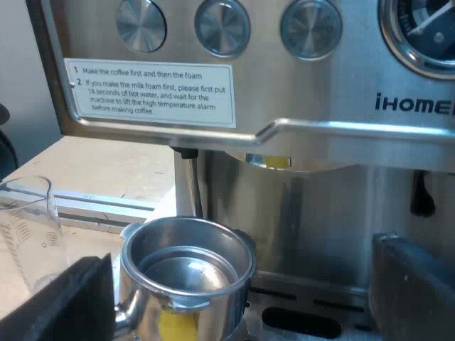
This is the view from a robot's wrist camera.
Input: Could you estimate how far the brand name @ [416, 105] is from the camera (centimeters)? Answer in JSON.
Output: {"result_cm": 14.6}
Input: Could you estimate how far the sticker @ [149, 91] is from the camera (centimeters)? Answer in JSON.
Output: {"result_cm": 17.1}
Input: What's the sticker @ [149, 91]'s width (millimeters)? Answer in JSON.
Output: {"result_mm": 25}
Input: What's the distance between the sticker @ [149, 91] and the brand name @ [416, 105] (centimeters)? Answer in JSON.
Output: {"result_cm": 9.8}
